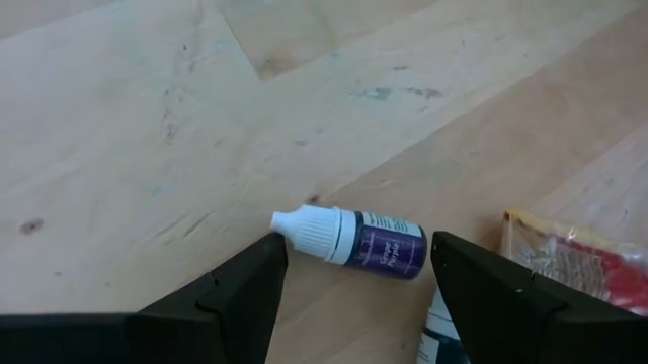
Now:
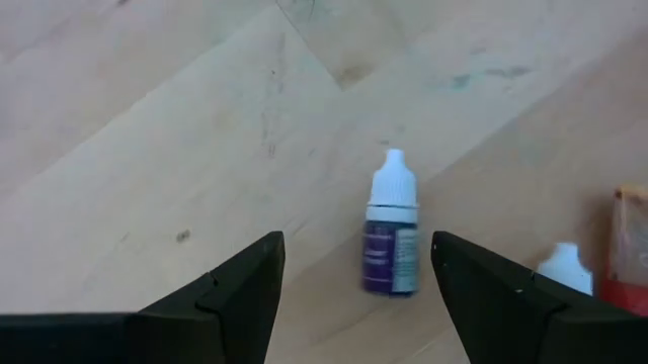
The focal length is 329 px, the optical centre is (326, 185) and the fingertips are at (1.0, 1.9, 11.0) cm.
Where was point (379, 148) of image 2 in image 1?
[294, 148]
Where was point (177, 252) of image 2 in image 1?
[21, 246]
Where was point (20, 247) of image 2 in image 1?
out of view
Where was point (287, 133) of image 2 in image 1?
[192, 118]
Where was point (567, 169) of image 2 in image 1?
[467, 190]
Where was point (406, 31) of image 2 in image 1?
[335, 34]
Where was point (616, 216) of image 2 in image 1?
[504, 236]
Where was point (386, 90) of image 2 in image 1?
[307, 89]
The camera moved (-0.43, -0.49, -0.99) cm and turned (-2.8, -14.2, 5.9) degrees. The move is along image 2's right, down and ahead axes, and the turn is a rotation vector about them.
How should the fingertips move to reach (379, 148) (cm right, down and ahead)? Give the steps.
Match in image 1: (294, 148)
Lens distortion: small
With the camera's turn undone = (294, 148) rotated by (2.8, 14.2, -5.9) degrees = (371, 131)
Shift in y = 131 - 148 = -17 px
Pixels from centre = 131 - 185 = -54 px
Depth = (focal length · move down - pixels from centre · move ahead) / shift = (329 · (-0.49) - (-54) · (-0.99)) / (-17) = (-161.21 - 53.46) / (-17) = -214.67 / (-17) = 12.6 cm
Right of the camera = (x - centre x) · depth / focal length = (379 - 326) · 12.6 / 329 = 2.0 cm
Down from the camera = (y - centre y) · depth / focal length = (148 - 185) · 12.6 / 329 = -1.4 cm
Offset = (right, down, depth) - fingertips = (2.0, -1.4, 12.6) - (1.0, 1.9, 11.0) = (1.0, -3.3, 1.6) cm
Between the fingers? no
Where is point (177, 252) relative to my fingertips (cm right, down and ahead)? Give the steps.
Match in image 1: (21, 246)
Lens distortion: small
With the camera's turn undone = (21, 246) rotated by (2.8, 14.2, -5.9) degrees = (153, 243)
Shift in x = 153 - 177 = -24 px
Pixels from centre = 153 - 326 = -173 px
Depth = (focal length · move right - pixels from centre · move ahead) / shift = (329 · (-0.43) - (-173) · (-0.99)) / (-24) = (-141.47 - 171.27) / (-24) = -312.74 / (-24) = 13.0 cm
Right of the camera = (x - centre x) · depth / focal length = (177 - 326) · 13.0 / 329 = -5.9 cm
Down from the camera = (y - centre y) · depth / focal length = (252 - 185) · 13.0 / 329 = 2.6 cm
Offset = (right, down, depth) - fingertips = (-5.9, 2.6, 13.0) - (1.0, 1.9, 11.0) = (-6.9, 0.7, 2.0) cm
Between the fingers? no
